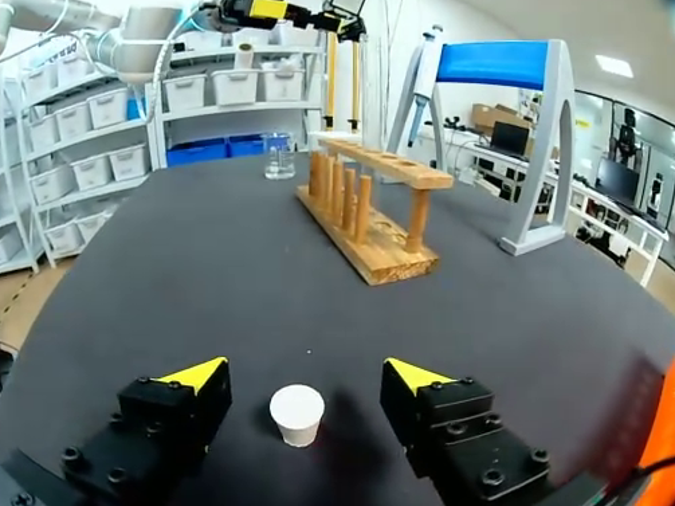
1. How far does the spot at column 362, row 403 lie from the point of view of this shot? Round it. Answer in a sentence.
The spot at column 362, row 403 sits 0.13 m from the camera.
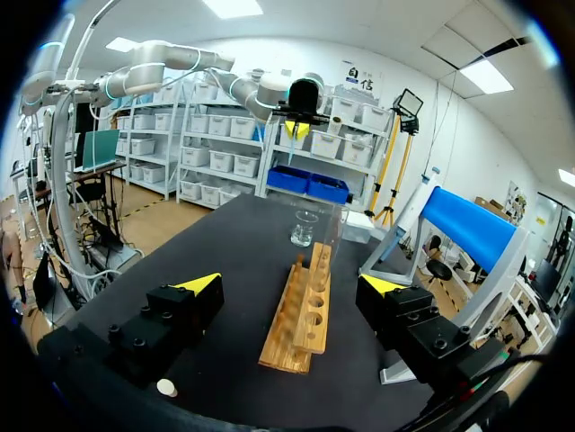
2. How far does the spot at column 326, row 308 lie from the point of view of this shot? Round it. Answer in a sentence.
The spot at column 326, row 308 sits 0.22 m from the camera.
